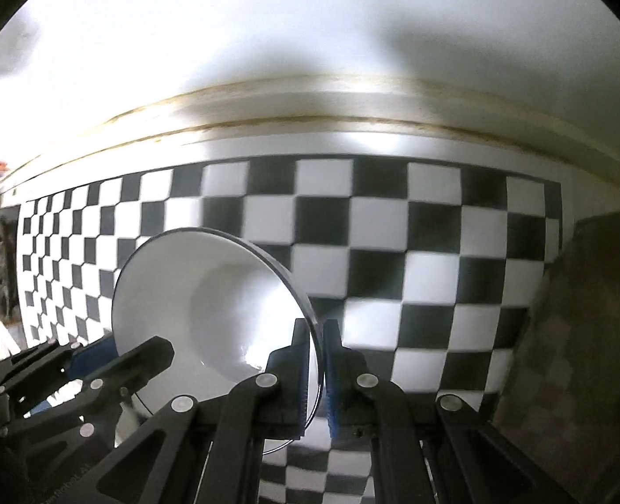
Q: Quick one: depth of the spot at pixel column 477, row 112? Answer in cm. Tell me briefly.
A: 14.8 cm from the camera.
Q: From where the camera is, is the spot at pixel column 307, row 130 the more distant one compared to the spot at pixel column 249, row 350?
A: yes
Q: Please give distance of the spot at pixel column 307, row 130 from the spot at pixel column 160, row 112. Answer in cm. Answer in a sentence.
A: I get 13.6 cm.
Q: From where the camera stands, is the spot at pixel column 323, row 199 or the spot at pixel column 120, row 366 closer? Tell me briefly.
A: The spot at pixel column 120, row 366, I think.
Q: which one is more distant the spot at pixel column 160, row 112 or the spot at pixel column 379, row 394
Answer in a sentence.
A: The spot at pixel column 160, row 112 sits farther back.
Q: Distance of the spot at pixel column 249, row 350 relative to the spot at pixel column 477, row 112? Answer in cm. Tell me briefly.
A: Close to 22.9 cm.
